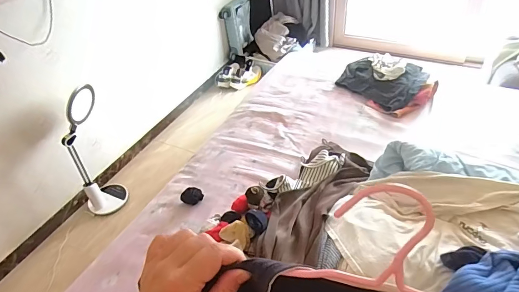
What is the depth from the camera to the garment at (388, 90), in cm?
167.8
